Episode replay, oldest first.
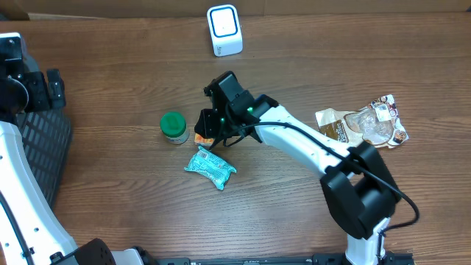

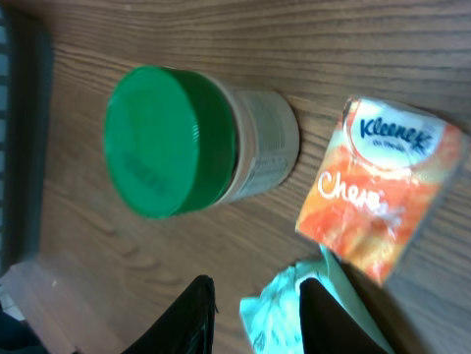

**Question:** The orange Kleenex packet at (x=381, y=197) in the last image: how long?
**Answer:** 7.3 cm.

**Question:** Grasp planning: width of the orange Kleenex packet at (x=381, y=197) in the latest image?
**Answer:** 5.0 cm.

